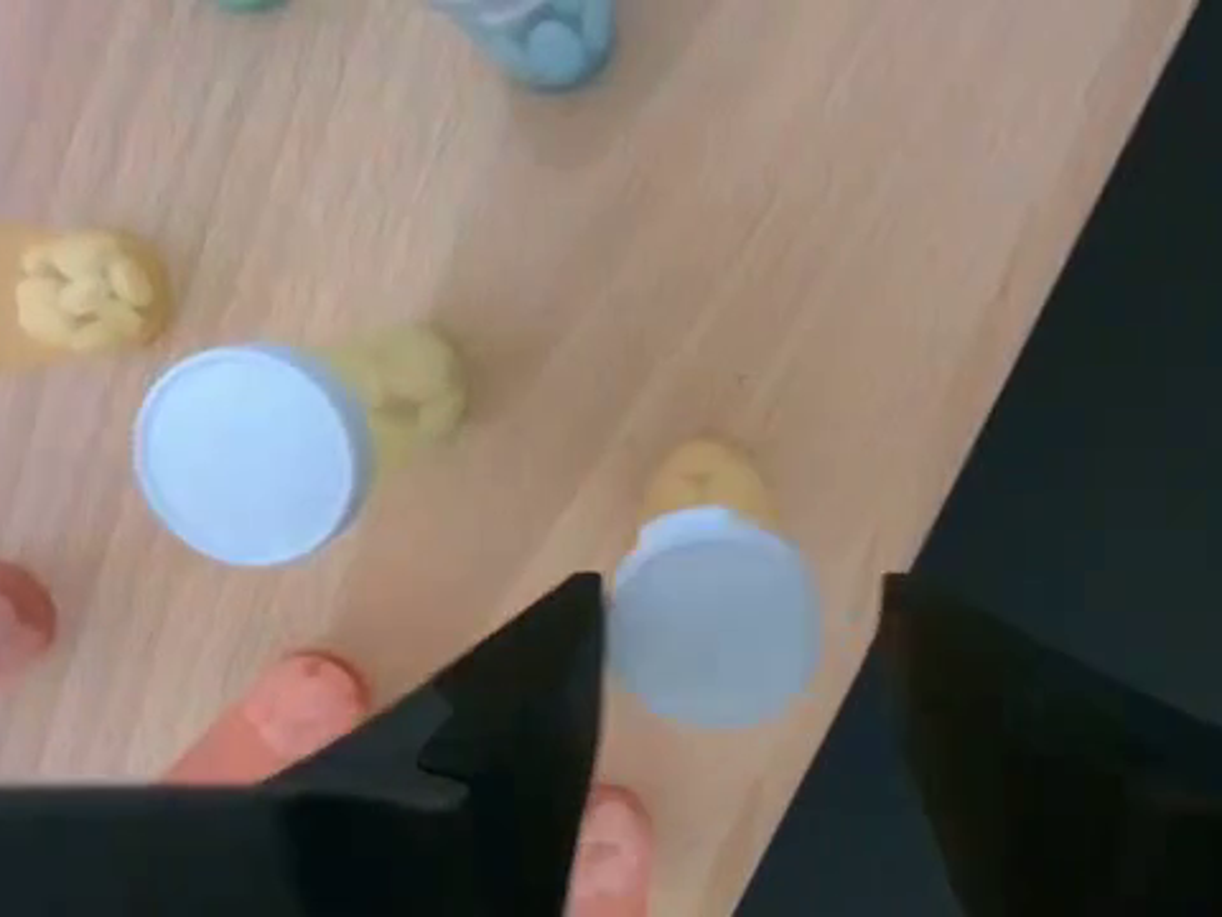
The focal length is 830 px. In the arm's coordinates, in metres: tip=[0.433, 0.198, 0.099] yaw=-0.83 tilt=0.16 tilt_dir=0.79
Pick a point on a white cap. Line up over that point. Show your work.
White cap: at (711, 612)
Going straight down, the gripper lands at: (759, 611)
Offset right in the image ≈ -0.007 m
Offset up in the image ≈ 0.005 m
Image right, in the arm's axes = (cos(yaw), sin(yaw)) = (cos(-0.83), sin(-0.83)) = (0.675, -0.738)
Image up, in the arm's axes = (-sin(yaw), cos(yaw)) = (0.738, 0.675)
Move = offset right · image right + offset up · image up = -0.007 · (0.675, -0.738) + 0.005 · (0.738, 0.675) = (-0.001, 0.009) m
New position = tip + move = (0.433, 0.198) + (-0.001, 0.009) = (0.432, 0.207) m
Distance to move = √((-0.001)² + 0.009²) = 0.009 m
Lined up before the move (within 0.02 m)? 0.009 < 0.02, so yes
